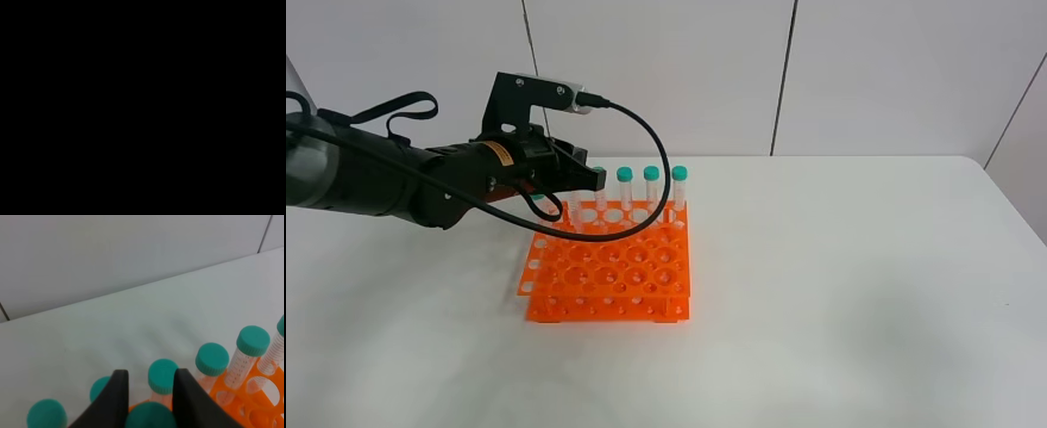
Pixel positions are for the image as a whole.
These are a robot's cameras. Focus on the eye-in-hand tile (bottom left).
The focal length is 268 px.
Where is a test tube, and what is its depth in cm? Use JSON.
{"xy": [150, 416], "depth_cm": 10.0}
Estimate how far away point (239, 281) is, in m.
0.394
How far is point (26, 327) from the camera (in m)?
0.332
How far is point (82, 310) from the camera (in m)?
0.352
